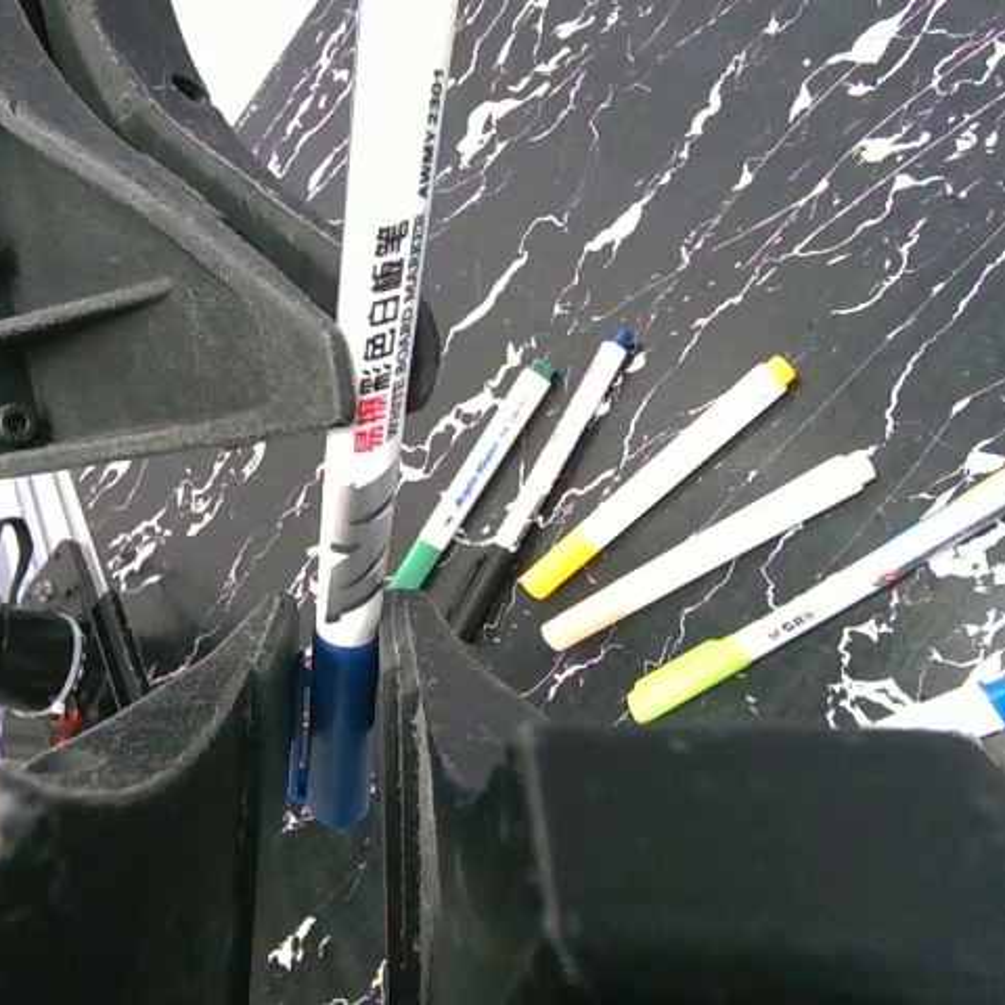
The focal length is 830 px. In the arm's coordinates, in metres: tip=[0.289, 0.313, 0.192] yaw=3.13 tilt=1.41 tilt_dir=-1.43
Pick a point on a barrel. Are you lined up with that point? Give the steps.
Barrel: pixel (388, 315)
Spot straight below the gripper: (699, 743)
Error right in the image ≈ 0.045 m (as if seen from straight overhead; perspective puts the point's pixel left of the landing spot)
Error up in the image ≈ 0.015 m
Image right, in the arm's axes = (cos(yaw), sin(yaw)) = (cos(3.13), sin(3.13)) = (-1.000, 0.012)
Image up, in the arm's axes = (-sin(yaw), cos(yaw)) = (-0.012, -1.000)
Move = error right · image right + error up · image up = 0.045 · (-1.000, 0.012) + 0.015 · (-0.012, -1.000) = (-0.045, -0.014) m
New position = tip + move = (0.289, 0.313) + (-0.045, -0.014) = (0.244, 0.299) m
Length of the move = √((-0.045)² + (-0.014)²) = 0.047 m
Lined up (within 0.02 m)? 0.047 ≥ 0.02, so no
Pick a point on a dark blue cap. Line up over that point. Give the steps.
Dark blue cap: pixel (340, 723)
Spot straight below the gripper: (699, 743)
Error right in the image ≈ 0.005 m (as if seen from straight overhead; perspective puts the point's pixel left of the landing spot)
Error up in the image ≈ -0.024 m (as if seen from straight overhead; perspective puts the point's pixel above the landing spot)
Image right, in the arm's axes = (cos(yaw), sin(yaw)) = (cos(3.13), sin(3.13)) = (-1.000, 0.012)
Image up, in the arm's axes = (-sin(yaw), cos(yaw)) = (-0.012, -1.000)
Move = error right · image right + error up · image up = 0.005 · (-1.000, 0.012) + (-0.024) · (-0.012, -1.000) = (-0.005, 0.024) m
New position = tip + move = (0.289, 0.313) + (-0.005, 0.024) = (0.284, 0.337) m
Length of the move = √((-0.005)² + 0.024²) = 0.025 m
Lined up before the move (within 0.02 m)? 0.025 ≥ 0.02, so no
